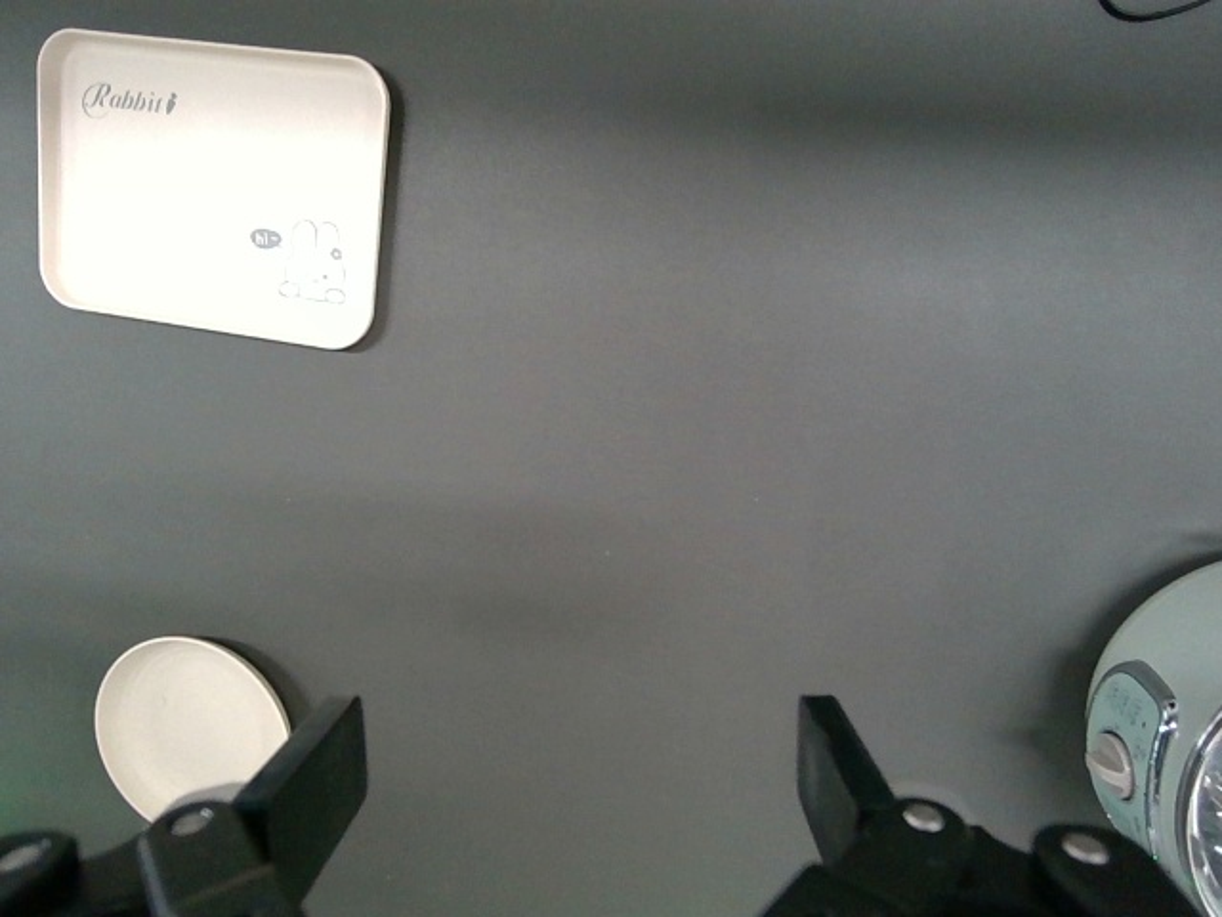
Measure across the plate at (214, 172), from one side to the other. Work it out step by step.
Actual span ≈ 22.3 cm
Edge pixels: (192, 325), (220, 44)
Apparent span = sqrt((220 - 192)^2 + (325 - 44)^2) = 282 px
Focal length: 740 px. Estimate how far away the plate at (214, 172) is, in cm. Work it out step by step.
Distance = focal length * actual span / apparent span = 740 * 22.3 / 282 = 58.5 cm
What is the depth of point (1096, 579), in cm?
53.0
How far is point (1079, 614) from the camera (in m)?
0.54
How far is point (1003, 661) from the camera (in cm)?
55.1
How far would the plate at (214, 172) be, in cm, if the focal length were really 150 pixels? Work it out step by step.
Distance = focal length * actual span / apparent span = 150 * 22.3 / 282 = 11.9 cm
